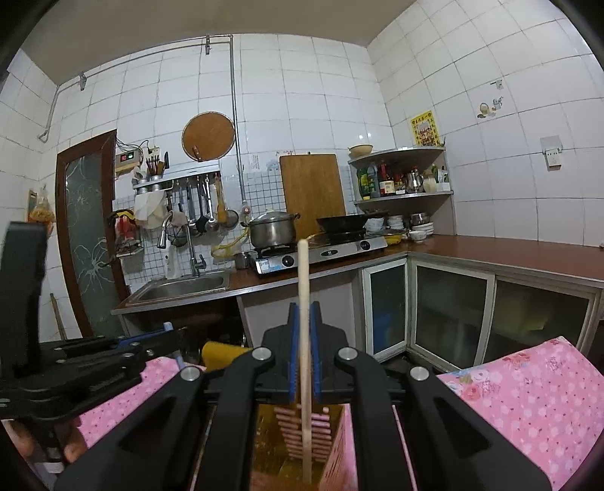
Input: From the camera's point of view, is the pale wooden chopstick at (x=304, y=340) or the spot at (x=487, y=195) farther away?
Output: The spot at (x=487, y=195) lies farther out.
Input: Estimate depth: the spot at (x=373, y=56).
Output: Its depth is about 164.0 centimeters.
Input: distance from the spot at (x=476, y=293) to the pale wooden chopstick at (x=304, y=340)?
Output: I get 101.5 centimeters.
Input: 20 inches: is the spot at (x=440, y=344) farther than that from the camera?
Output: Yes.
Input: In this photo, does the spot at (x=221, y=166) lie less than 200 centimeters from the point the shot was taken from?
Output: Yes.
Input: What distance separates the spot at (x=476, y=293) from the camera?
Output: The depth is 78.1 centimeters.
